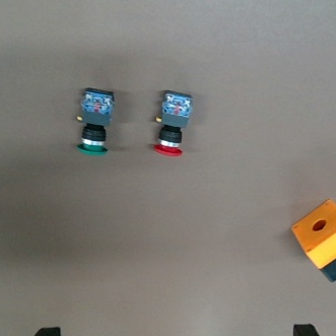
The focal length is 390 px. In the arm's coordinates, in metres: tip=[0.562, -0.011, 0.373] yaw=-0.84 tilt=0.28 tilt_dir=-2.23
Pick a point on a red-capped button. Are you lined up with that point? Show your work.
Red-capped button: pixel (172, 122)
Where the gripper would land: (178, 128)
Error right in the image: about -0.006 m
Error up in the image: about 0.010 m
Image right, in the arm's axes = (cos(yaw), sin(yaw)) = (cos(-0.84), sin(-0.84)) = (0.667, -0.745)
Image up, in the arm's axes = (-sin(yaw), cos(yaw)) = (0.745, 0.667)
Move = error right * image right + error up * image up = -0.006 * (0.667, -0.745) + 0.010 * (0.745, 0.667) = (0.003, 0.011) m
New position = tip + move = (0.562, -0.011) + (0.003, 0.011) = (0.565, 0.000) m
Distance to move = sqrt(0.003^2 + 0.011^2) = 0.011 m
Lined up (within 0.02 m)? 0.011 < 0.02, so yes
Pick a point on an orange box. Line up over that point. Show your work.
Orange box: pixel (330, 239)
Where the gripper would land: (178, 128)
Error right in the image: about 0.195 m
Error up in the image: about -0.138 m
Image right, in the arm's axes = (cos(yaw), sin(yaw)) = (cos(-0.84), sin(-0.84)) = (0.667, -0.745)
Image up, in the arm's axes = (-sin(yaw), cos(yaw)) = (0.745, 0.667)
Move = error right * image right + error up * image up = 0.195 * (0.667, -0.745) + (-0.138) * (0.745, 0.667) = (0.027, -0.237) m
New position = tip + move = (0.562, -0.011) + (0.027, -0.237) = (0.589, -0.248) m
Distance to move = sqrt(0.027^2 + (-0.237)^2) = 0.239 m
Lined up already (within 0.02 m)? 0.239 >= 0.02, so no
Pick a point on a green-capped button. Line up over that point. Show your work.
Green-capped button: pixel (95, 119)
Where the gripper would land: (178, 128)
Error right in the image: about -0.100 m
Error up in the image: about 0.016 m
Image right, in the arm's axes = (cos(yaw), sin(yaw)) = (cos(-0.84), sin(-0.84)) = (0.667, -0.745)
Image up, in the arm's axes = (-sin(yaw), cos(yaw)) = (0.745, 0.667)
Move = error right * image right + error up * image up = -0.100 * (0.667, -0.745) + 0.016 * (0.745, 0.667) = (-0.055, 0.085) m
New position = tip + move = (0.562, -0.011) + (-0.055, 0.085) = (0.507, 0.074) m
Distance to move = sqrt((-0.055)^2 + 0.085^2) = 0.101 m
Lined up already (within 0.02 m)? 0.101 >= 0.02, so no
